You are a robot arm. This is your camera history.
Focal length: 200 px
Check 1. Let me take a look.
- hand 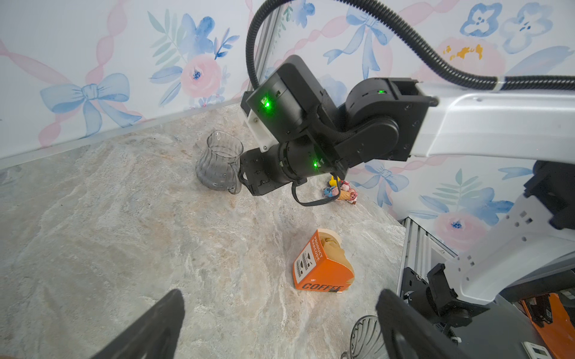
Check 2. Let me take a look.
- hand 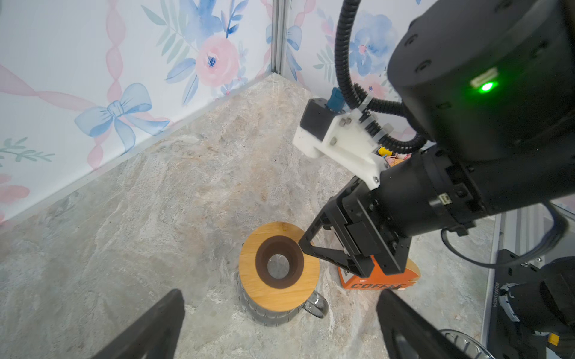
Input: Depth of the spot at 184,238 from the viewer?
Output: ~36.3 centimeters
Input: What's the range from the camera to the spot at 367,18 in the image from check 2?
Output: ~50.0 centimeters
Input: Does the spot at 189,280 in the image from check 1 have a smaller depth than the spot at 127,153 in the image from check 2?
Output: yep
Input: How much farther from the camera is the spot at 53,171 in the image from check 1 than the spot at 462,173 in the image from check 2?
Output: 23.2 centimeters
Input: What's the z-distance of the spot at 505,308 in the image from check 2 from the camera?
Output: ~33.7 centimeters
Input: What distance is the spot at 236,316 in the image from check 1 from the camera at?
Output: ~33.4 centimeters
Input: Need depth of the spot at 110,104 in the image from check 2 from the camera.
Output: ~40.9 centimeters
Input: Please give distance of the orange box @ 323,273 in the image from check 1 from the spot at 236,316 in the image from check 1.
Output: ~16.1 centimeters
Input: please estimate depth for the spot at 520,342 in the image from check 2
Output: ~31.3 centimeters
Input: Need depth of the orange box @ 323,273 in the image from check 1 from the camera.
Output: ~35.6 centimeters
